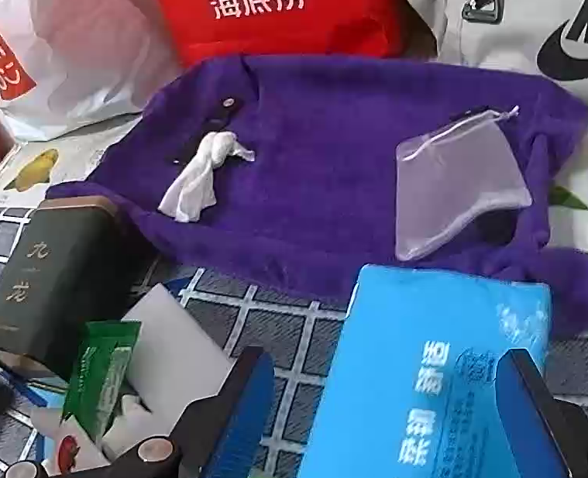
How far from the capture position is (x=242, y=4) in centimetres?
40.3

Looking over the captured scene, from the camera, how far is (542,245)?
0.225 metres

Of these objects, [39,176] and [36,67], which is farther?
[39,176]

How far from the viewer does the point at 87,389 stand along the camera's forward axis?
0.786 ft

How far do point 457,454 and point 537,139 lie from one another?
0.214 meters

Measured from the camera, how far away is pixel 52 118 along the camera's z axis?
18.87 inches

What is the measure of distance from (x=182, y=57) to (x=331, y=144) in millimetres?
230

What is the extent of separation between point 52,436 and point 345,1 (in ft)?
1.274

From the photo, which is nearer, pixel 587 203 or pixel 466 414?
pixel 466 414

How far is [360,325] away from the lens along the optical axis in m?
0.199

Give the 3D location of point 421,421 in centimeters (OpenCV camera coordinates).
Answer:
(4.5, 6.7, 16.1)

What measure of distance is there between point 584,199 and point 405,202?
12.2cm

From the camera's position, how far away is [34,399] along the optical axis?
290mm

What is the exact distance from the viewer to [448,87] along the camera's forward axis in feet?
1.157

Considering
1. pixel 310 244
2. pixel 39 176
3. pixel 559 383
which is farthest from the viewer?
pixel 39 176

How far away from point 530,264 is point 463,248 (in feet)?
0.181

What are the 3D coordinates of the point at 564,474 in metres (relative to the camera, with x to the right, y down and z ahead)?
(0.044, 0.041, 0.065)

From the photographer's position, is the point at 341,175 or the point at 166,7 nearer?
the point at 341,175

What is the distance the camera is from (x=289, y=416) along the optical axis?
0.781 ft

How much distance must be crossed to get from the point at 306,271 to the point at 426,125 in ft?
0.563

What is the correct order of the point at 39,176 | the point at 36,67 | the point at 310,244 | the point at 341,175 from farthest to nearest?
the point at 39,176 → the point at 36,67 → the point at 341,175 → the point at 310,244

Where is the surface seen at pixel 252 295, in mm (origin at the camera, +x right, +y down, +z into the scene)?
(-26, 35, 293)

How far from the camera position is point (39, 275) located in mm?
271
